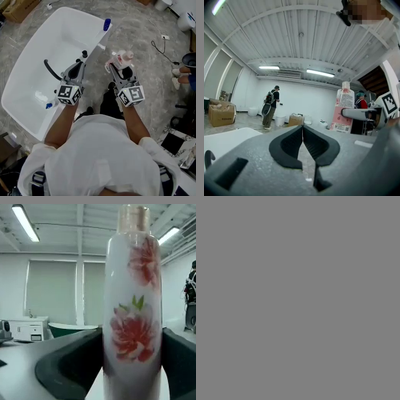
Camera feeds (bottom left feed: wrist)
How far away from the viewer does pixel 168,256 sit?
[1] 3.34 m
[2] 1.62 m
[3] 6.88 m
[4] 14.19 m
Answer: 1
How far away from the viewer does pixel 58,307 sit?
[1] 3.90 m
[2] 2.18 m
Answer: 1
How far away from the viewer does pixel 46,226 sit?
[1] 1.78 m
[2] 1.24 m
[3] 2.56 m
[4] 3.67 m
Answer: 3
